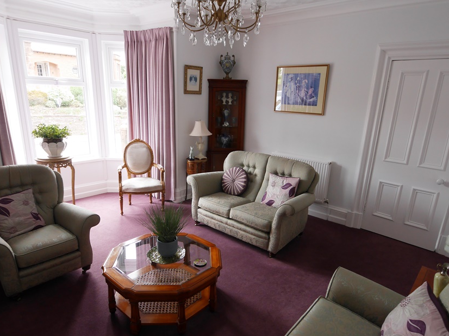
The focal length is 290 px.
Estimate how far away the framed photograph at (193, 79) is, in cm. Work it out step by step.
Edges: (193, 65), (192, 94)
True span ≈ 42.1 cm
Apparent span = √((193 - 192)² + (94 - 65)²) = 29 px
Distance from the camera = focal length · true span / apparent span = 290 · 42.1 / 29 = 421.0 cm
